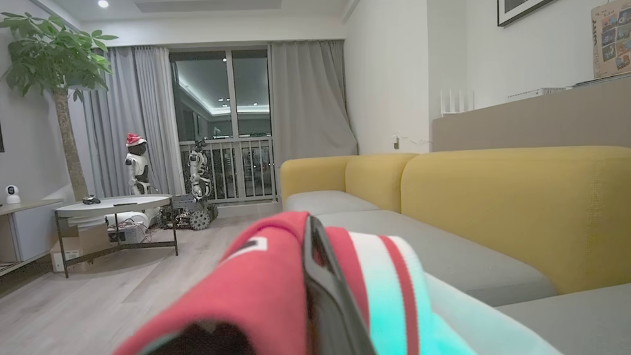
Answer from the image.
Between the spot at pixel (280, 27) and the spot at pixel (540, 57), the one that comes first in depth is the spot at pixel (540, 57).
The spot at pixel (83, 249) has a depth from the camera of 213 cm.
In terms of distance to the camera, between the spot at pixel (28, 3) and the spot at pixel (19, 265) the larger belongs to the spot at pixel (28, 3).
